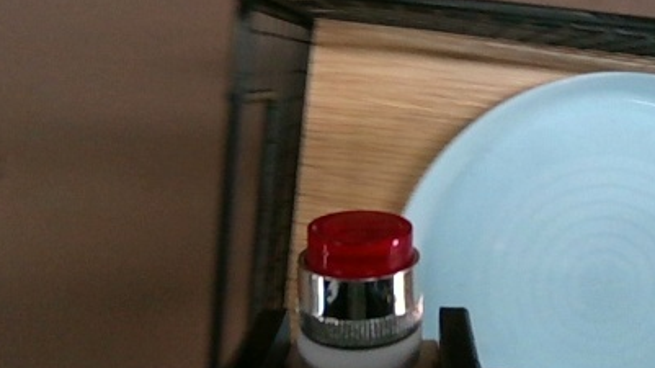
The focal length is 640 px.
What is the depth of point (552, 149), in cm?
26.7
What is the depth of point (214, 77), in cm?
42.7
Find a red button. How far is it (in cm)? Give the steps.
Position in the image: (356, 244)
Edges: (307, 245), (412, 245)
Size in the image = 412 − 307 = 105 px
Real size ≈ 2.3 cm
Depth = focal length × real size ÷ size in the image = 640 × 2.3 ÷ 105 = 14.0 cm
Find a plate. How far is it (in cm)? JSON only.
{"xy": [632, 237], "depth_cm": 27.2}
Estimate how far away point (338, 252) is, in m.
0.133
